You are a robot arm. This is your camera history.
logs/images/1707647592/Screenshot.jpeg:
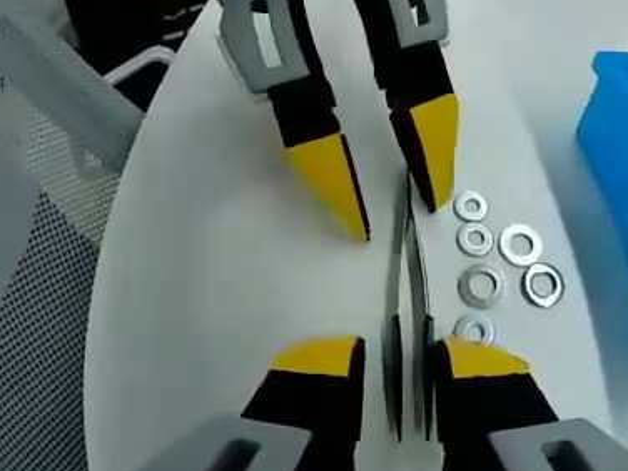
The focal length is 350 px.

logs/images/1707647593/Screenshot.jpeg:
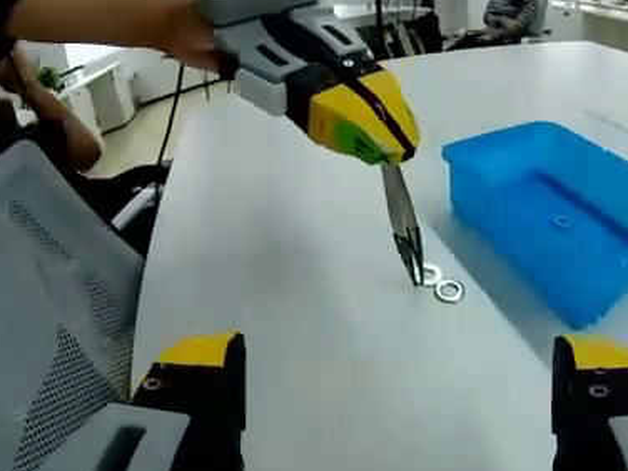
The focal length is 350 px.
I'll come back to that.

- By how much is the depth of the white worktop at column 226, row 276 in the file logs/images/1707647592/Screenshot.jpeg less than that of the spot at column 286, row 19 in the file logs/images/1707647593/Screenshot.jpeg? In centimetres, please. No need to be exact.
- 3 centimeters
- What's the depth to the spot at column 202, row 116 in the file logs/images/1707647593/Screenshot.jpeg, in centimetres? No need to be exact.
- 62 centimeters
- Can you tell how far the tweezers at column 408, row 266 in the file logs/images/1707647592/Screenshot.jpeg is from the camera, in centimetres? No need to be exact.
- 14 centimeters
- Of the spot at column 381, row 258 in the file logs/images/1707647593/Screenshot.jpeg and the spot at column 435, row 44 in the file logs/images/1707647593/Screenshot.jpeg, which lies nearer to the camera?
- the spot at column 381, row 258 in the file logs/images/1707647593/Screenshot.jpeg
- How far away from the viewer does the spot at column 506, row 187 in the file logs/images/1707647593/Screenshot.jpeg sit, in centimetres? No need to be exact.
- 27 centimeters
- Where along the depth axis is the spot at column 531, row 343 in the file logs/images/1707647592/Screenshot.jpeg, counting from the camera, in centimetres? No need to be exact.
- 11 centimeters
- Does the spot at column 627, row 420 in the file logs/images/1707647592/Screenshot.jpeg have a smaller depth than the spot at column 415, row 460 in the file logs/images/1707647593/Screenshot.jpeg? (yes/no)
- yes
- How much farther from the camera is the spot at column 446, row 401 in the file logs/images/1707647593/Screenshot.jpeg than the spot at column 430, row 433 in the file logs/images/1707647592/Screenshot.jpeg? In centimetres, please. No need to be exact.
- 5 centimeters
